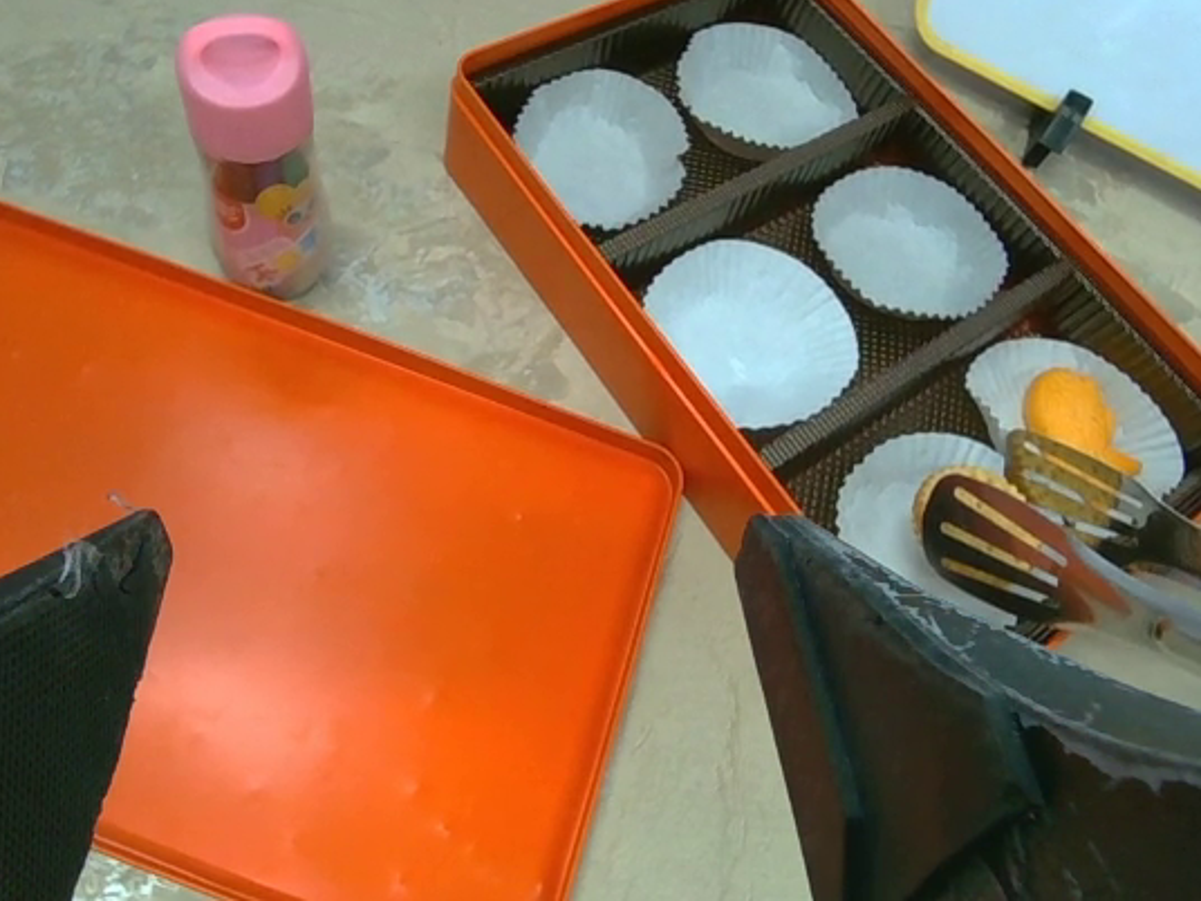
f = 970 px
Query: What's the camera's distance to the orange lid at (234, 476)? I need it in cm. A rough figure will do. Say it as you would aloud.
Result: thirty-seven centimetres
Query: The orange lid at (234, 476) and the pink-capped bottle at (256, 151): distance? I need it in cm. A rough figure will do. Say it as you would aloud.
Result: thirteen centimetres
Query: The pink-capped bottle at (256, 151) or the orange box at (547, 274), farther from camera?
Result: the orange box
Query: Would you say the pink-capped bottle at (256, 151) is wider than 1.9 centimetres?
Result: yes
